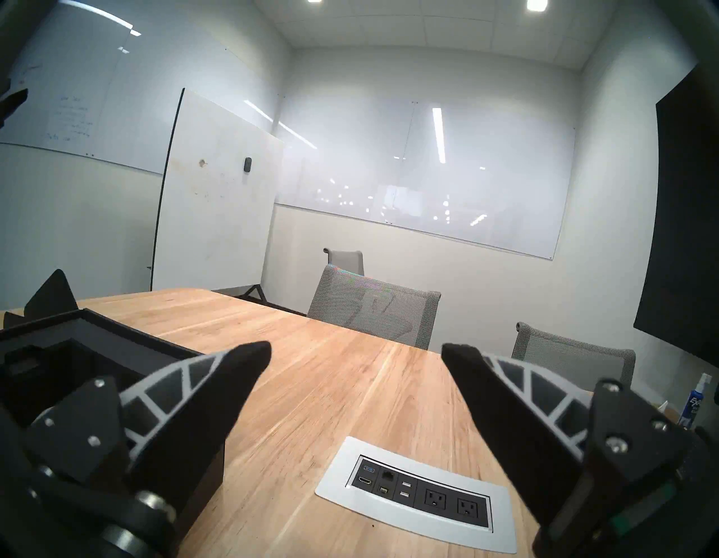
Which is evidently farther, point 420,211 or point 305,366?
point 420,211

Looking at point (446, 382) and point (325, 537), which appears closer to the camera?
point (325, 537)

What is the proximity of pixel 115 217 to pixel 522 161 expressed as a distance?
318.8 centimetres

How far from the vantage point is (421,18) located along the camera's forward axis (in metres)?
2.017

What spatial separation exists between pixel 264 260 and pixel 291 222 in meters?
0.551

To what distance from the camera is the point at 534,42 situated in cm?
185.1

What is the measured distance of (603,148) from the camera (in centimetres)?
152.7

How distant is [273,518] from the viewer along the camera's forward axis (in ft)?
0.789

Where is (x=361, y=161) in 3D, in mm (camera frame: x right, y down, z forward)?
(59, -1090, 2656)

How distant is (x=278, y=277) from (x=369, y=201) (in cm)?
129.3

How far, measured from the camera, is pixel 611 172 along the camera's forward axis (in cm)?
141.1

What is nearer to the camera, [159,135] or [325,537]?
[325,537]

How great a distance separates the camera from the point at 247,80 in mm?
2380

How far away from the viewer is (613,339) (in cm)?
114.9

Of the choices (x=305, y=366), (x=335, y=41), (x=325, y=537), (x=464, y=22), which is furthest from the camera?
(x=335, y=41)

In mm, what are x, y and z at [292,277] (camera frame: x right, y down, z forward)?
(-684, 67, 2949)

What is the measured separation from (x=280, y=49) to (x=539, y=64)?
261.1 centimetres

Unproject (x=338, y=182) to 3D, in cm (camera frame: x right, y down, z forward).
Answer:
(-17.6, -89.8, 274.3)

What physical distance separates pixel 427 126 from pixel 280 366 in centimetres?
257.7

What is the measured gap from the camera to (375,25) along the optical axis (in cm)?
223.5

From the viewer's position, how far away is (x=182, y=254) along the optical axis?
192.9cm

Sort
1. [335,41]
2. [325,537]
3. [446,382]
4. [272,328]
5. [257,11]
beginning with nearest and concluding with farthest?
[325,537] < [446,382] < [272,328] < [257,11] < [335,41]

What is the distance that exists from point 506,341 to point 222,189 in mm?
2739
